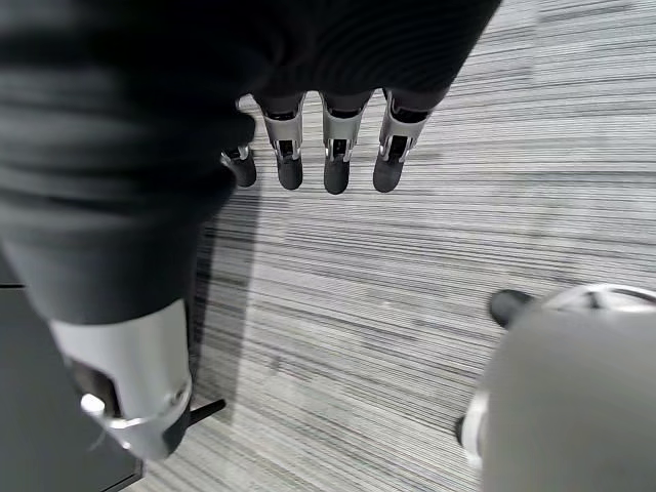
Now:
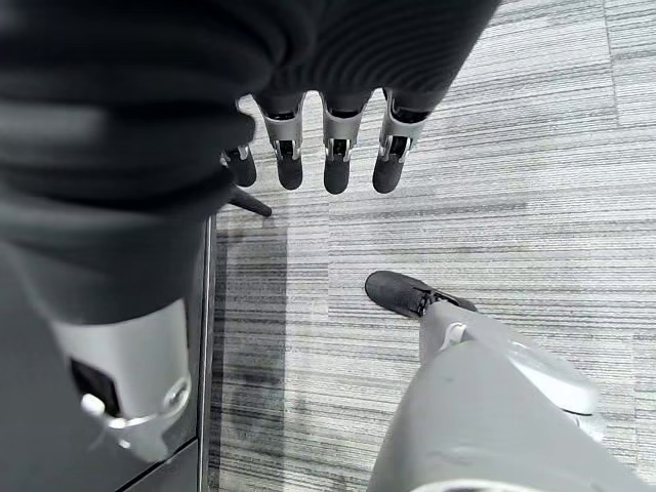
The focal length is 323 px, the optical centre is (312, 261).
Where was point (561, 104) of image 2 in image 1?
[486, 64]
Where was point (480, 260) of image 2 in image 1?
[396, 200]
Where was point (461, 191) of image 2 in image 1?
hidden
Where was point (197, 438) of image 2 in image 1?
hidden
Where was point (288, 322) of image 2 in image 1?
[255, 240]
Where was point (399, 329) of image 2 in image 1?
[329, 251]
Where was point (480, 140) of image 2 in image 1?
hidden
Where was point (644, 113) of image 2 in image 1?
[557, 73]
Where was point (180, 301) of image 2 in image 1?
on the gripper
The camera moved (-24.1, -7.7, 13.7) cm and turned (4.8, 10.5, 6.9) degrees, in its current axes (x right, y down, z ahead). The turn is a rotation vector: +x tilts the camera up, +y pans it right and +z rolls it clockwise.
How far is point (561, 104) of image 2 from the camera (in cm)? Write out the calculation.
Same point in image 1: (486, 64)
Lens distortion: small
Corrected for the turn = (486, 64) rotated by (-4.8, -10.5, -6.9) degrees = (390, 97)
Disparity in x = 390 − 561 = -171 px
Pixels from centre = 390 − 312 = 78 px
Depth = (focal length × move right − pixels from centre × move ahead) ÷ disparity = (323 × (-24.1) − 78 × 13.7) ÷ (-171) = (-7784.3 − 1068.6) ÷ (-171) = -8852.9 ÷ (-171) = 51.8 cm
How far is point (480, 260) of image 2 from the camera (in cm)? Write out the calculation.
Same point in image 1: (396, 200)
Lens distortion: small
Corrected for the turn = (396, 200) rotated by (-4.8, -10.5, -6.9) degrees = (329, 223)
Disparity in x = 329 − 480 = -151 px
Pixels from centre = 329 − 312 = 17 px
Depth = (focal length × move right − pixels from centre × move ahead) ÷ disparity = (323 × (-24.1) − 17 × 13.7) ÷ (-151) = (-7784.3 − 232.9) ÷ (-151) = -8017.2 ÷ (-151) = 53.1 cm
